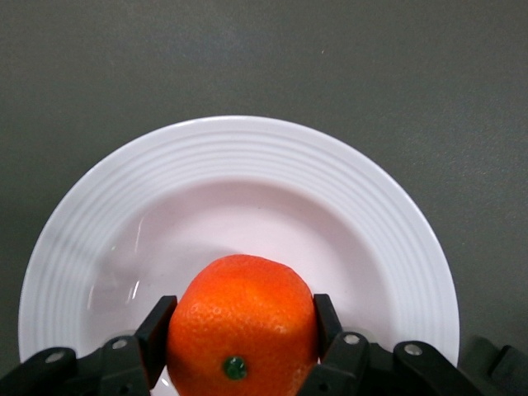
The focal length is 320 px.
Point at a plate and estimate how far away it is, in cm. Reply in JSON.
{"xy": [202, 190], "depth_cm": 16.5}
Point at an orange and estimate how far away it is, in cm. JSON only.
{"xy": [242, 336], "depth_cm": 11.5}
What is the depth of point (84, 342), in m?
0.165
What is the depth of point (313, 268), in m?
0.177
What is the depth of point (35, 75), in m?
0.187
